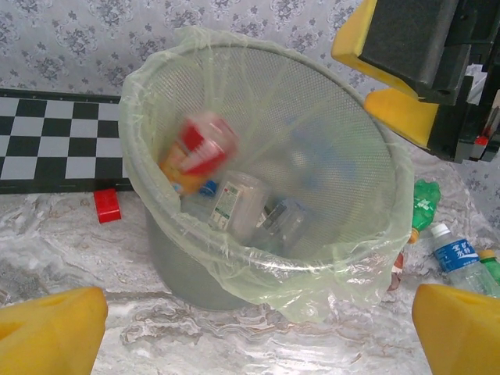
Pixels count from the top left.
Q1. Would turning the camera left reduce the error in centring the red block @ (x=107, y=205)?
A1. Yes.

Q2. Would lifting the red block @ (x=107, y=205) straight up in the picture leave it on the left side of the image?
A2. Yes.

